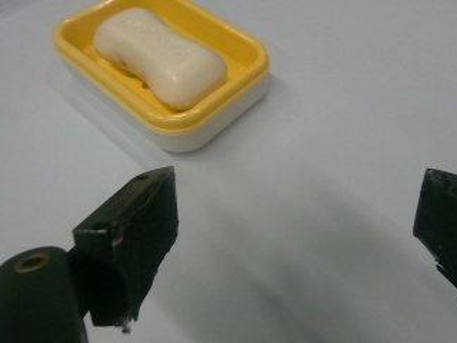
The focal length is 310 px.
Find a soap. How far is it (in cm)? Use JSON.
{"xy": [180, 67], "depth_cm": 18.3}
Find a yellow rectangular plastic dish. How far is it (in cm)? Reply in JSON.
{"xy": [180, 130], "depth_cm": 17.1}
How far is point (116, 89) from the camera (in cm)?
18.0
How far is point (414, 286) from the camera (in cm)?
16.6
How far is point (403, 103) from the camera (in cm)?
23.7
